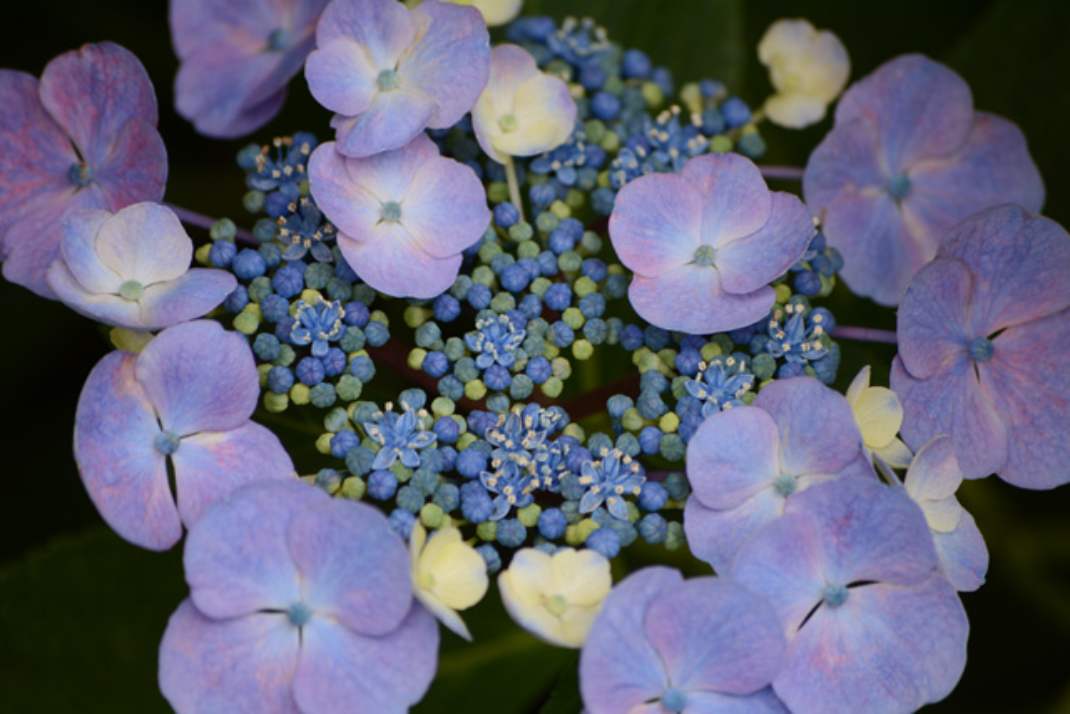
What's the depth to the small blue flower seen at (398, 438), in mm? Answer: The camera is 256 millimeters from the small blue flower seen at (398, 438).
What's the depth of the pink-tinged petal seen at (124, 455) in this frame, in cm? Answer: About 25.3 centimeters.
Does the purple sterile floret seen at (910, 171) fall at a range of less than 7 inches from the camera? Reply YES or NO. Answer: NO
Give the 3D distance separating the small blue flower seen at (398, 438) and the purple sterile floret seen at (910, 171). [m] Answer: approx 0.098 meters
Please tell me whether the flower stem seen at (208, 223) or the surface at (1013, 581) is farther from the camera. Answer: Looks like the surface at (1013, 581).
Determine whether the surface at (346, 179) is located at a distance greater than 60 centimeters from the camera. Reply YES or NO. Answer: NO
